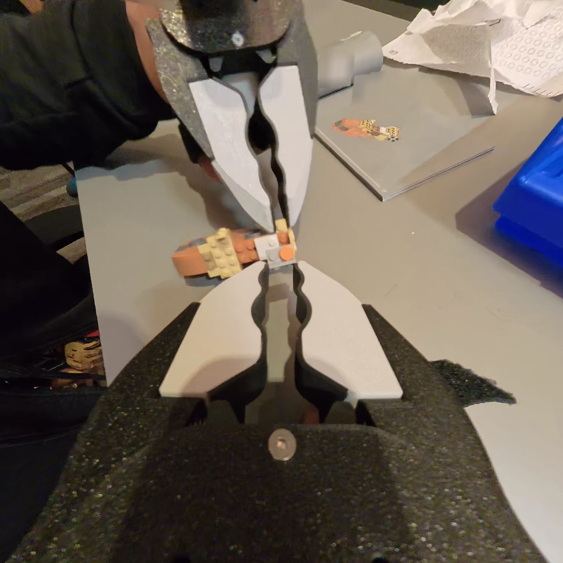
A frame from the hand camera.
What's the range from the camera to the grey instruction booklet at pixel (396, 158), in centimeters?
~23.6 cm
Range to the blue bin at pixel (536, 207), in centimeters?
~14.4 cm
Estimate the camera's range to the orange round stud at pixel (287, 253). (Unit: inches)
~5.4 in
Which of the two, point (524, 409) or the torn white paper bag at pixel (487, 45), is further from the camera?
the torn white paper bag at pixel (487, 45)
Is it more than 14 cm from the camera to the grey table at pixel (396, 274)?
yes
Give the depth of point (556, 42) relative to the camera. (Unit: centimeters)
~24.9 cm
